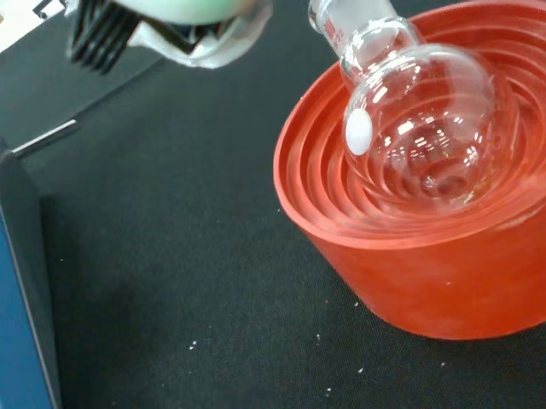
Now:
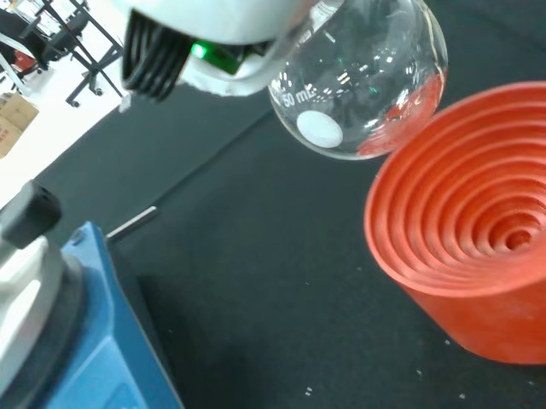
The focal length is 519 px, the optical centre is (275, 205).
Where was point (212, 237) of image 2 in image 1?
[127, 161]
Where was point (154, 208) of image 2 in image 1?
[74, 121]
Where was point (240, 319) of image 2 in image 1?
[138, 255]
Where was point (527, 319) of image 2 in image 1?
[445, 286]
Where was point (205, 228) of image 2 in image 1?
[122, 151]
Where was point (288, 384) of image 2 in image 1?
[174, 334]
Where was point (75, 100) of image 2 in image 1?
[41, 14]
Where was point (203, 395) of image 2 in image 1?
[80, 336]
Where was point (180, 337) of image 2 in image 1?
[70, 269]
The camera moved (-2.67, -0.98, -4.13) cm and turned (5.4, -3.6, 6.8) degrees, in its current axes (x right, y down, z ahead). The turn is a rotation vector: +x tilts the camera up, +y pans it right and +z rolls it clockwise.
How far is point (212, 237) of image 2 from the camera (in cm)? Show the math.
Same point in image 1: (127, 161)
Lens distortion: small
With the camera's turn undone = (127, 161) rotated by (-5.4, 3.6, -6.8) degrees = (161, 226)
Shift in x = 161 - 212 = -51 px
Pixels from centre = 161 - 275 = -114 px
Depth = (focal length * move right - pixels from centre * move ahead) / shift = (519 * (-2.67) - (-114) * (-4.13)) / (-51) = (-1385.73 - 470.82) / (-51) = -1856.55 / (-51) = 36.4 cm
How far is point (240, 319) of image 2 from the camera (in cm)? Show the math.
Same point in image 1: (138, 255)
Lens distortion: small
With the camera's turn undone = (138, 255) rotated by (-5.4, 3.6, -6.8) degrees = (180, 318)
Shift in x = 180 - 240 = -60 px
Pixels from centre = 180 - 275 = -95 px
Depth = (focal length * move right - pixels from centre * move ahead) / shift = (519 * (-2.67) - (-95) * (-4.13)) / (-60) = (-1385.73 - 392.35) / (-60) = -1778.08 / (-60) = 29.6 cm
